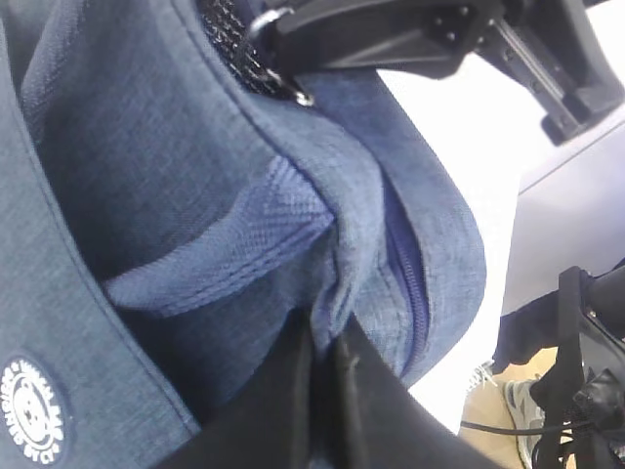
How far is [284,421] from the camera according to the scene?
0.072 meters

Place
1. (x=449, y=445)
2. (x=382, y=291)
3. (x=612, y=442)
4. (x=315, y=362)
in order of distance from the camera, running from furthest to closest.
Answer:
1. (x=612, y=442)
2. (x=382, y=291)
3. (x=315, y=362)
4. (x=449, y=445)

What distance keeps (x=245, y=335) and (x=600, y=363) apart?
0.546 metres

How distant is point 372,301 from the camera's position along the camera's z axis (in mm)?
124

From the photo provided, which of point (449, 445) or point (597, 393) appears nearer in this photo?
point (449, 445)

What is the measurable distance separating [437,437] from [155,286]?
0.255 ft

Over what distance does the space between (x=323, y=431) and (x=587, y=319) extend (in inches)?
22.84

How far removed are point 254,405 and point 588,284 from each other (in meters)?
0.645

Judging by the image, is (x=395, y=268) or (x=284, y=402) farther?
(x=395, y=268)

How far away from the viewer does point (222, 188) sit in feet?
0.403

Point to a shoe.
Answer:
(518, 410)

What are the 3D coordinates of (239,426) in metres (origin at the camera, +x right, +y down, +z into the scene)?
(-0.011, 0.030, 0.071)

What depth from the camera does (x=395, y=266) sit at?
0.130 m

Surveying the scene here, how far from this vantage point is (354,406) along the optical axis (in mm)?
77

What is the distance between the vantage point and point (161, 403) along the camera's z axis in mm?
118

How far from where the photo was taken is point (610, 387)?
51.7cm

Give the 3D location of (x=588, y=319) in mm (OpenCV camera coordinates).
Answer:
(326, 119, 574)

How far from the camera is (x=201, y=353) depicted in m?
0.131
